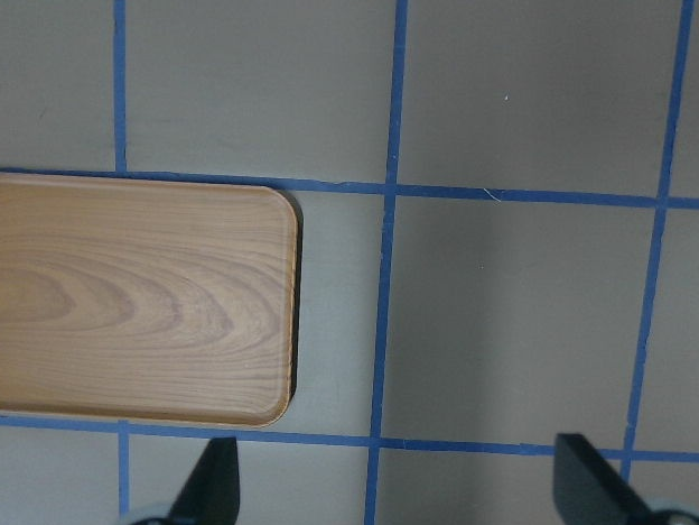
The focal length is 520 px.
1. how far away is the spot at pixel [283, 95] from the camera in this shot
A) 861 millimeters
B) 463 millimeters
B
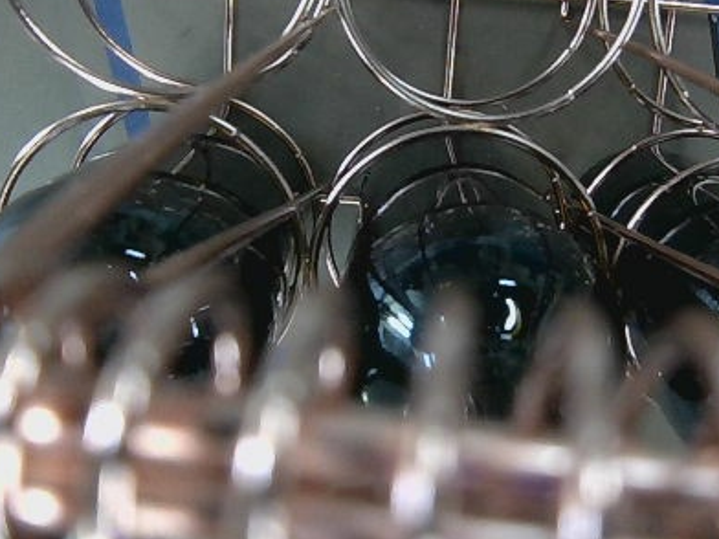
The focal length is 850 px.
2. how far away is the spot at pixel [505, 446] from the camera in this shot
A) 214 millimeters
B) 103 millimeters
B
